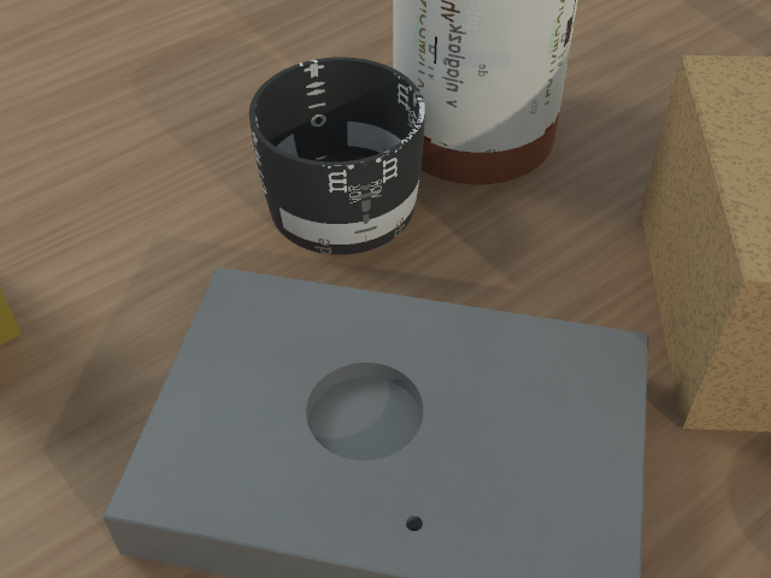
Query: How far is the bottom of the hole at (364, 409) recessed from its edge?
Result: 7 millimeters
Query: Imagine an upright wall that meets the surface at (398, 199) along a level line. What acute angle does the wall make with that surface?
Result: 4°
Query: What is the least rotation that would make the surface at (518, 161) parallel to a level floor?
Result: 90°
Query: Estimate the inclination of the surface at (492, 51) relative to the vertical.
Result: 0°
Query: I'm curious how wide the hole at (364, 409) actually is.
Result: 31 millimeters
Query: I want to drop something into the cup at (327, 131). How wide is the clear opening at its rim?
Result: 53 millimeters
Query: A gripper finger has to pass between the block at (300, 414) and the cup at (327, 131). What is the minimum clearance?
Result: 28 millimeters
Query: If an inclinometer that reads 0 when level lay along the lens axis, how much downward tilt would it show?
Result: 48°
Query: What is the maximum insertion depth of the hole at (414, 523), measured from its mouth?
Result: 6 millimeters
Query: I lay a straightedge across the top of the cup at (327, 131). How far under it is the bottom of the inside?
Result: 39 millimeters
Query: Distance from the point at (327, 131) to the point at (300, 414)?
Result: 128 millimeters
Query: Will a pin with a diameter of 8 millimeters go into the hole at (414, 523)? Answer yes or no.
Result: no
